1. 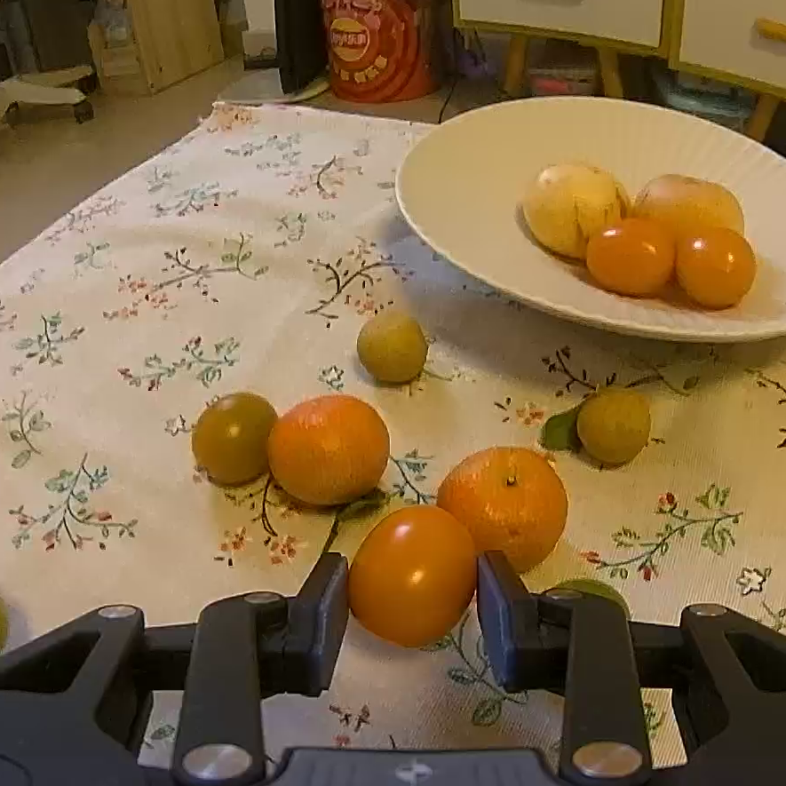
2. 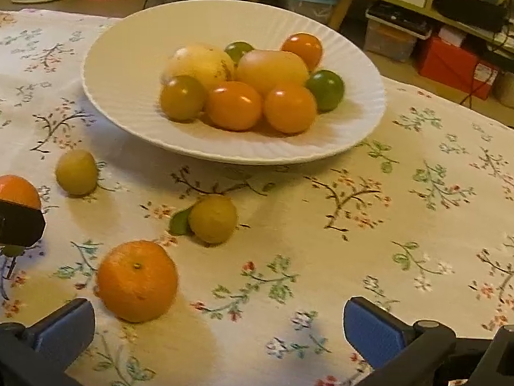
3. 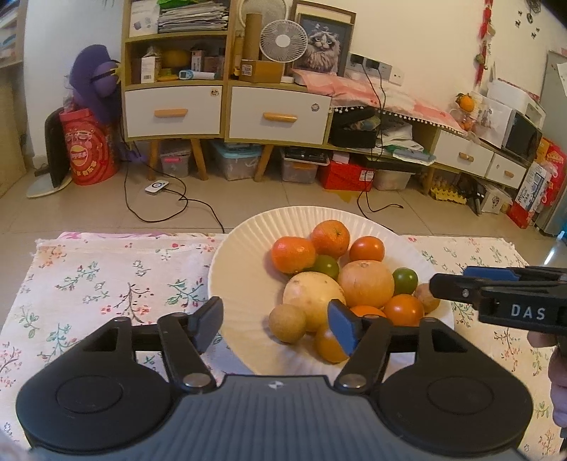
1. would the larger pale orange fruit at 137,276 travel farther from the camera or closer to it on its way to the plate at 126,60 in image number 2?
farther
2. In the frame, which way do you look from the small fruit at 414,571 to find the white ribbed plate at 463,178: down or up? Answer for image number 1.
up
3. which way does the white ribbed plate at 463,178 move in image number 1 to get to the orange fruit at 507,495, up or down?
down
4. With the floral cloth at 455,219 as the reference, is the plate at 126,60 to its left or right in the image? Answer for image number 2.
left
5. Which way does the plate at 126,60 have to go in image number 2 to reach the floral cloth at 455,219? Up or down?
down
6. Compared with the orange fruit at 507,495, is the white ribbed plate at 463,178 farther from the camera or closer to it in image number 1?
farther
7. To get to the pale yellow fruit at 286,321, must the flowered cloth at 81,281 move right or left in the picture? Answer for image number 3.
right
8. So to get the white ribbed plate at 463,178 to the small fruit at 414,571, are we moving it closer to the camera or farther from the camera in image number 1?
closer
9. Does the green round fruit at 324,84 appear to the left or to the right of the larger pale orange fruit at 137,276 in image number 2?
right
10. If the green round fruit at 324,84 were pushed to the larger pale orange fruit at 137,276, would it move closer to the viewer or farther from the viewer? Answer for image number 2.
closer
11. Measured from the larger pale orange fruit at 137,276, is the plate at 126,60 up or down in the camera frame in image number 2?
up
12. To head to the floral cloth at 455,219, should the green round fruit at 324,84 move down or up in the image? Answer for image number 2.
down
